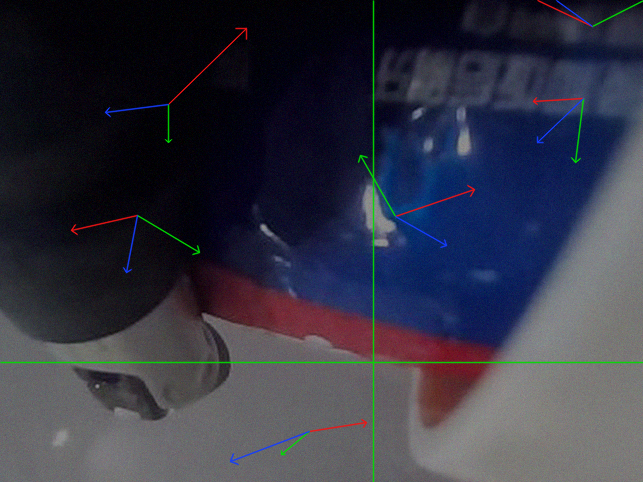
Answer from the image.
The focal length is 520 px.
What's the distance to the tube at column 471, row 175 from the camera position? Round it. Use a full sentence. The range from the camera to the tube at column 471, row 175 is 3 inches.
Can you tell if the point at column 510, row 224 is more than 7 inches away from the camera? nope
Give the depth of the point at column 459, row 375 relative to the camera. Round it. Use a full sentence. The distance from the camera to the point at column 459, row 375 is 3 inches.
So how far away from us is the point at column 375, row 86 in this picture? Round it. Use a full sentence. The z-distance from the camera to the point at column 375, row 86 is 3 inches.
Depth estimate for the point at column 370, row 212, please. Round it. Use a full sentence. The point at column 370, row 212 is at a depth of 3 inches.
